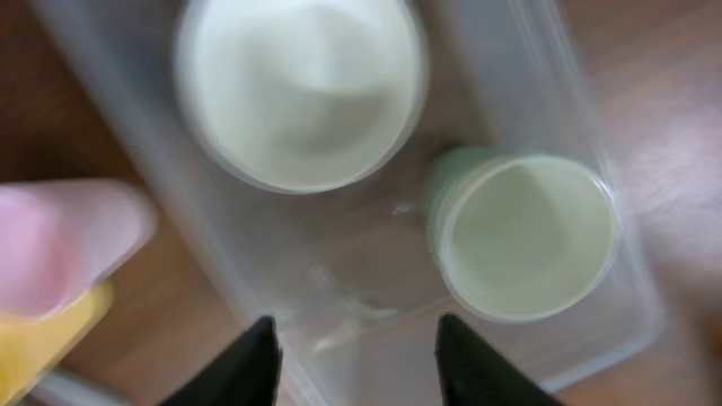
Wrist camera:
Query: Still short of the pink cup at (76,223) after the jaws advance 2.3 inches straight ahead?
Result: Yes
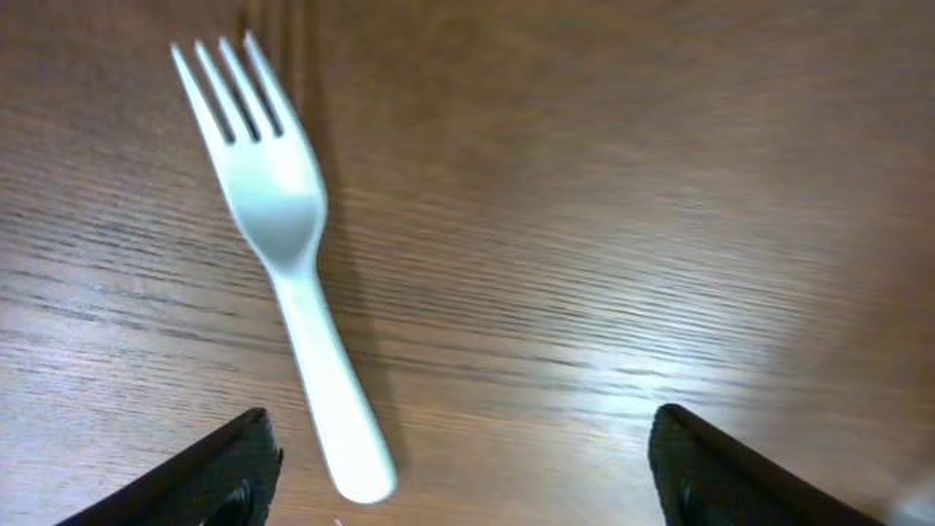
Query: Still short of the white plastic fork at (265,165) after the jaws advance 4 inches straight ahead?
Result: No
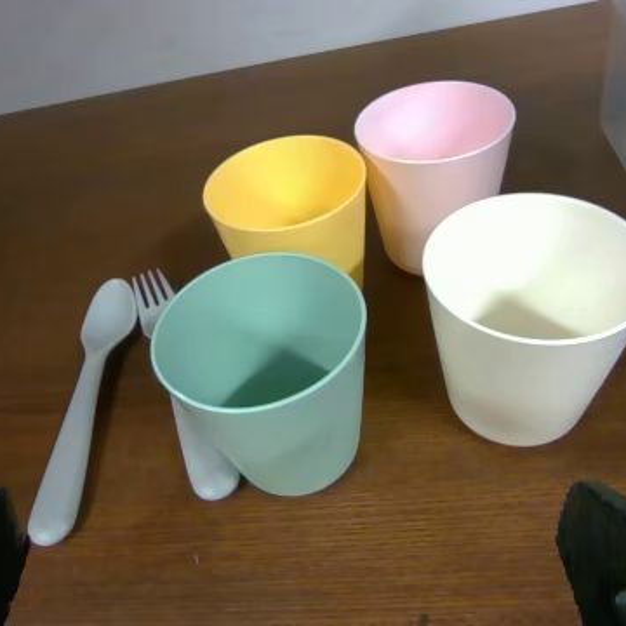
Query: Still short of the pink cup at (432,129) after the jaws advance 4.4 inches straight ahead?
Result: Yes
